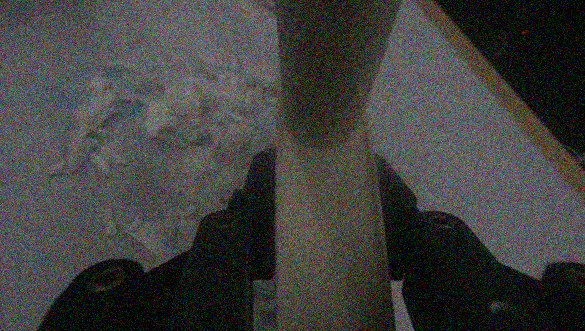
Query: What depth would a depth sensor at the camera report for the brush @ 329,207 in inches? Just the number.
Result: 3.1
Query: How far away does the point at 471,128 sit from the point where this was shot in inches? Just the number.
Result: 11.8
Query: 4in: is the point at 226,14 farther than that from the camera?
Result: Yep
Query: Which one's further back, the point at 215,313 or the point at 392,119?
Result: point at 392,119
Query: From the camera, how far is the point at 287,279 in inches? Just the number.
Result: 2.7
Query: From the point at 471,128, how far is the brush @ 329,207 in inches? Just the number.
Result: 11.1
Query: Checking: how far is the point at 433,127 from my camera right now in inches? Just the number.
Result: 11.1
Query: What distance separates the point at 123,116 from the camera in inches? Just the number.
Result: 7.2
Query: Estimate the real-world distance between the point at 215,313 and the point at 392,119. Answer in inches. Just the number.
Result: 9.8
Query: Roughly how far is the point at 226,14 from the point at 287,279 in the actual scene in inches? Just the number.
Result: 10.3
